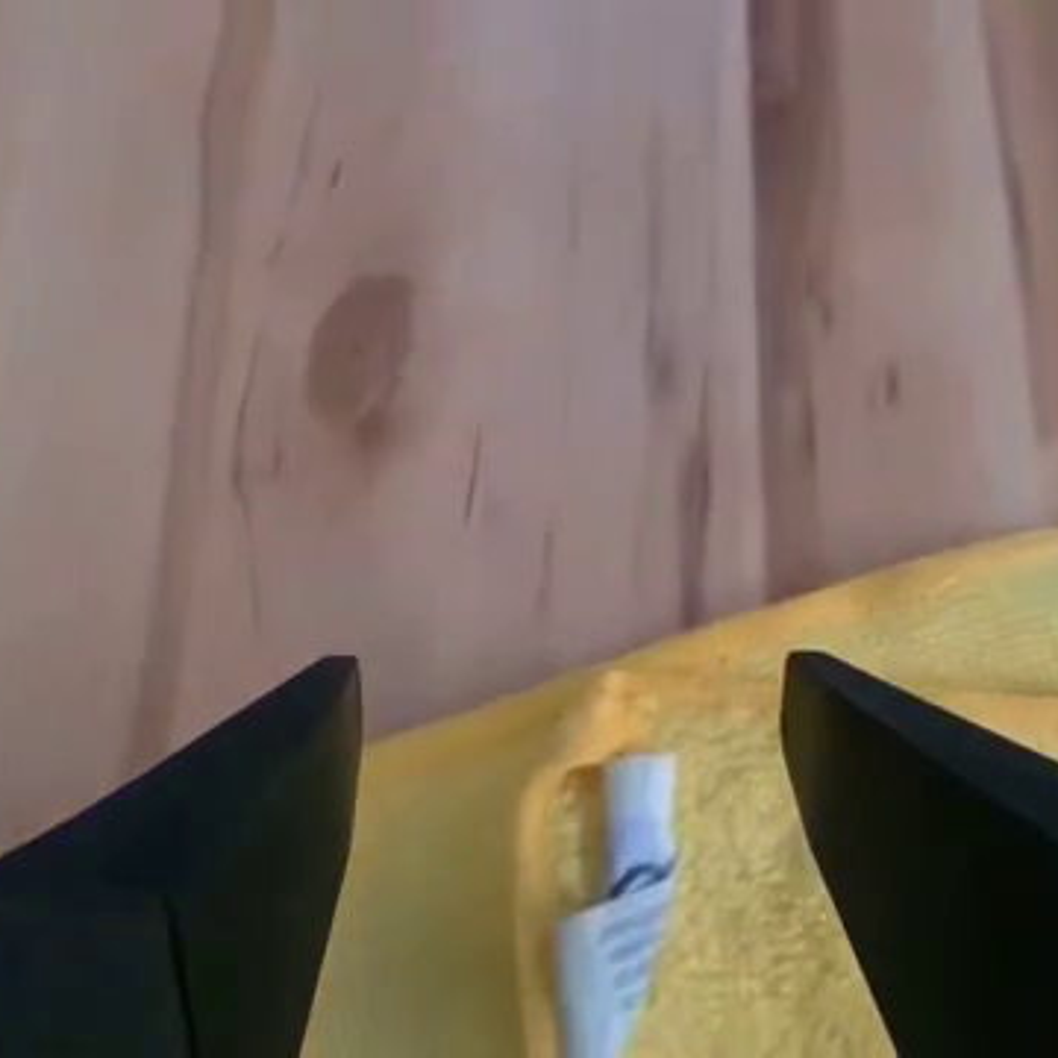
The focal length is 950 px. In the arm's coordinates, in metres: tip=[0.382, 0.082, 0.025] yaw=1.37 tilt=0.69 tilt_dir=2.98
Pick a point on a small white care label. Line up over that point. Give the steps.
Small white care label: at (612, 930)
Going straight down, the gripper lands at: (557, 730)
Offset right in the picture ≈ 0.007 m
Offset up in the picture ≈ -0.027 m
Picture right, in the arm's axes = (cos(yaw), sin(yaw)) = (cos(1.37), sin(1.37)) = (0.199, 0.980)
Picture up, in the arm's axes = (-sin(yaw), cos(yaw)) = (-0.980, 0.199)
Move = offset right × picture right + offset up × picture up = 0.007 × (0.199, 0.980) + (-0.027) × (-0.980, 0.199) = (0.028, 0.001) m
Goal = tip + move = (0.382, 0.082) + (0.028, 0.001) = (0.410, 0.083) m
Distance to move = √(0.028² + 0.001²) = 0.028 m
Lined up before the move (within 0.02 m)? 0.028 ≥ 0.02, so no
